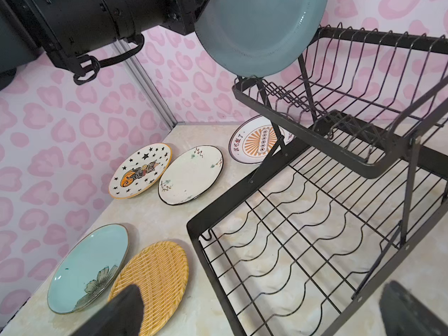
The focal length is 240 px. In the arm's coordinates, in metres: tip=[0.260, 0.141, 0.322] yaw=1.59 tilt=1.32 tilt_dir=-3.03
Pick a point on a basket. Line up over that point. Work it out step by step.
Basket: pixel (400, 41)
Going straight down, the gripper lands: below the image
Offset right in the image ≈ 0.183 m
Offset up in the image ≈ 0.305 m
Image right, in the arm's axes = (cos(yaw), sin(yaw)) = (cos(1.59), sin(1.59)) = (-0.019, 1.000)
Image up, in the arm's axes = (-sin(yaw), cos(yaw)) = (-1.000, -0.019)
Move = offset right × image right + offset up × image up = 0.183 × (-0.019, 1.000) + 0.305 × (-1.000, -0.019) = (-0.308, 0.177) m
Target = tip + move = (0.260, 0.141) + (-0.308, 0.177) = (-0.048, 0.318) m
Distance to move = √((-0.308)² + 0.177²) = 0.355 m
Lined up before moving (within 0.02 m)? 0.355 ≥ 0.02, so no
